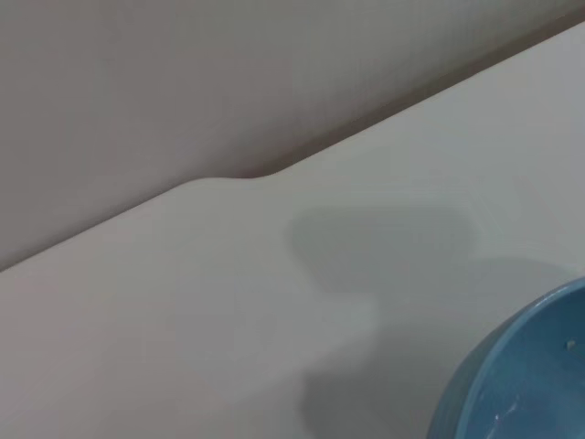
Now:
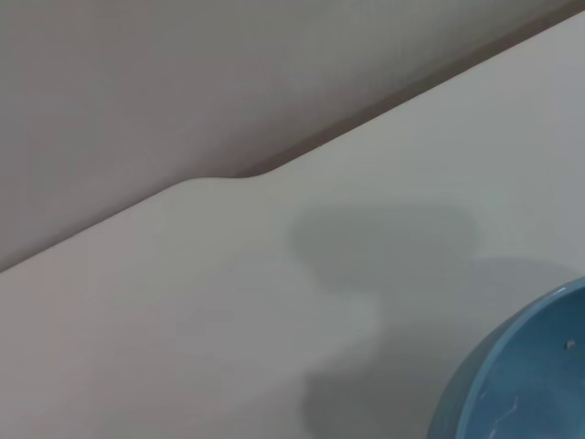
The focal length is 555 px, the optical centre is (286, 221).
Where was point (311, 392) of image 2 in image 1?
[311, 392]
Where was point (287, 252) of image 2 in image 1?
[290, 254]
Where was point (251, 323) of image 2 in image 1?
[253, 322]
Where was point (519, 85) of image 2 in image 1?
[522, 93]
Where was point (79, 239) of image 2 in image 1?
[84, 236]
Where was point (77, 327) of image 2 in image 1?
[81, 324]
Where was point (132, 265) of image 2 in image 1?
[136, 263]
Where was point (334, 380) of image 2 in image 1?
[334, 381]
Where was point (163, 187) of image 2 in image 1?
[168, 187]
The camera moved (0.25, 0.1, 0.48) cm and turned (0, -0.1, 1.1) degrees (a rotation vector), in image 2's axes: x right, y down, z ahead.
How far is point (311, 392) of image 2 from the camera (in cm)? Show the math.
In image 1: (311, 392)
Lens distortion: small
Corrected for the turn = (311, 392) rotated by (0, 0.1, -1.1) degrees = (315, 391)
Disparity in x = 315 - 311 = 4 px, too small to triangulate
Estimated depth: about 29.9 cm
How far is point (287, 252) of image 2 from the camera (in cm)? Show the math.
In image 1: (290, 254)
Lens distortion: small
Corrected for the turn = (290, 254) rotated by (0, 0.1, -1.1) degrees = (292, 254)
Disparity in x = 292 - 287 = 5 px, too small to triangulate
Estimated depth: about 33.7 cm
